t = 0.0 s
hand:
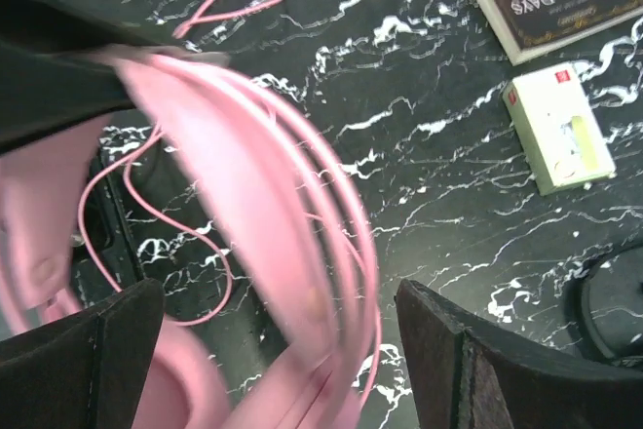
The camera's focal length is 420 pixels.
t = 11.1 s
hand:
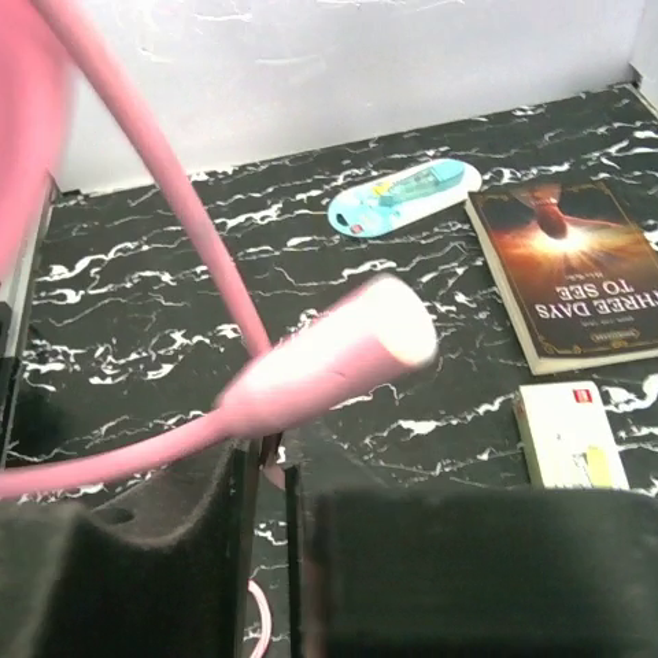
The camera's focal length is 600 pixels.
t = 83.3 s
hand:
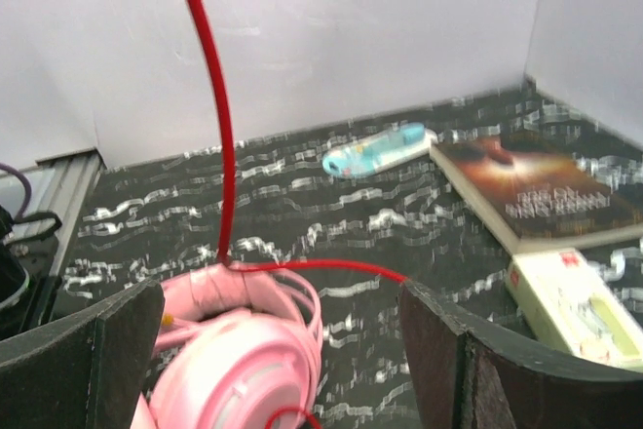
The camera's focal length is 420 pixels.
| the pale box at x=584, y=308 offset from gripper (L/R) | Right by 21.6 centimetres |
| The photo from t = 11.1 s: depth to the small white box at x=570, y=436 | 41.0 centimetres |
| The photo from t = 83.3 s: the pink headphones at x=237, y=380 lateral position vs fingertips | Left by 2.5 centimetres |
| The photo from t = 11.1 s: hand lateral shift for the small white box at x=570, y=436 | Right by 19.5 centimetres |
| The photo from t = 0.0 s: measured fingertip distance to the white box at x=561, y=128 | 35.7 centimetres |
